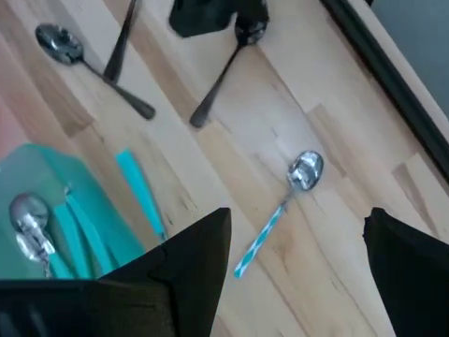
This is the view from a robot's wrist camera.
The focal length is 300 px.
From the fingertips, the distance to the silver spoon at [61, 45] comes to 41cm.
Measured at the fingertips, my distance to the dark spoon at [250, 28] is 32cm.
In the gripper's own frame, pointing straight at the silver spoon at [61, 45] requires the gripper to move up.
